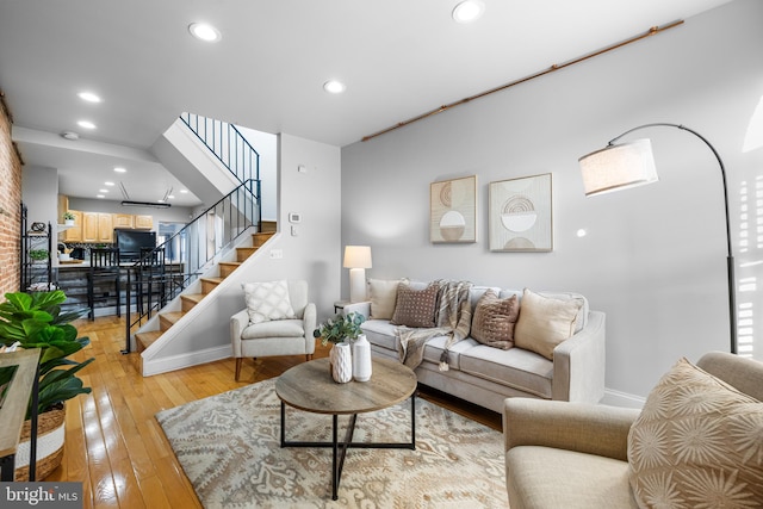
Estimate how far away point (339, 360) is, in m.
1.919
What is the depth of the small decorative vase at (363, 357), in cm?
192.6
